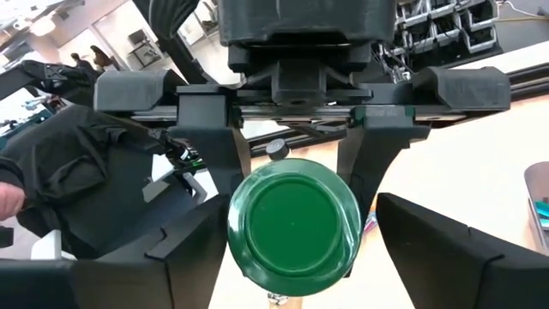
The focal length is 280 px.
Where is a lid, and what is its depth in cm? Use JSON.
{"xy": [292, 225], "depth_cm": 9.1}
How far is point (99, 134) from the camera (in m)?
1.20
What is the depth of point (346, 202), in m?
0.09
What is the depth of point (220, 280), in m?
0.51
